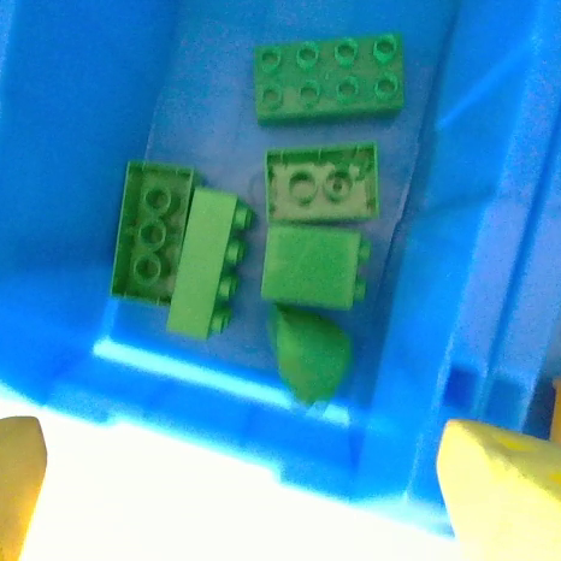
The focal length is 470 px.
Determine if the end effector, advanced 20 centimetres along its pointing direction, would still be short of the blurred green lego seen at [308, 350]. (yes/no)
No

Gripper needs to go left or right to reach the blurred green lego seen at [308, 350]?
Right

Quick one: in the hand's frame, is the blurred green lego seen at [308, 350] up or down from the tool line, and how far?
4.3 centimetres down

